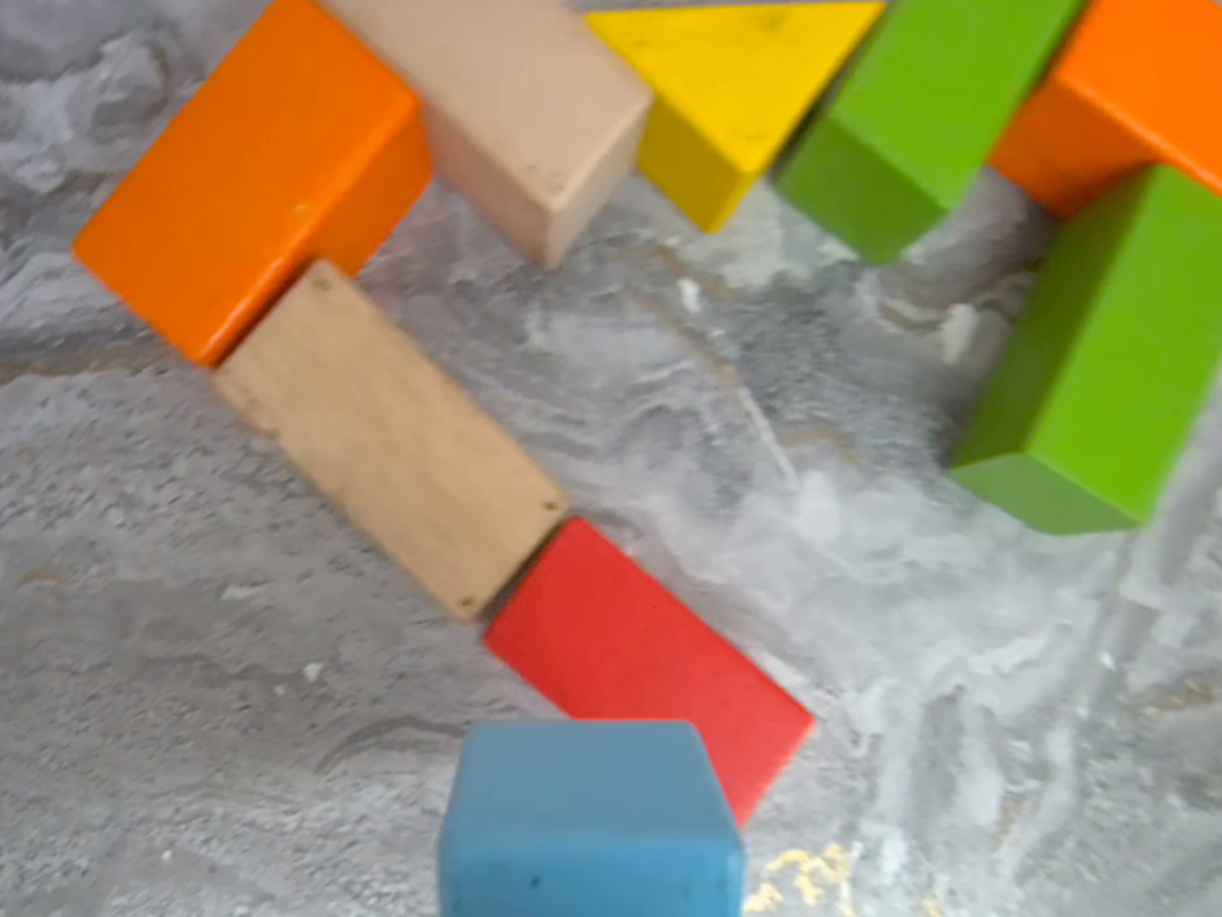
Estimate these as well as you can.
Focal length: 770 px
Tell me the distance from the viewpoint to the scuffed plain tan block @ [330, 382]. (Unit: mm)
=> 132 millimetres or so.
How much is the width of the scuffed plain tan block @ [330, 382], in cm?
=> Approximately 2.8 centimetres.
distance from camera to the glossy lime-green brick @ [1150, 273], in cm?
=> The glossy lime-green brick @ [1150, 273] sits about 14.5 centimetres away.
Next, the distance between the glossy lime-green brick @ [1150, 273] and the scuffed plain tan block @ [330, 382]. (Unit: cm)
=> They're about 15.3 centimetres apart.
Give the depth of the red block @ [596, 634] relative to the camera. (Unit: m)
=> That's 0.137 metres.
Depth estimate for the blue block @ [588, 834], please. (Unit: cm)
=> Estimated at 7.1 centimetres.
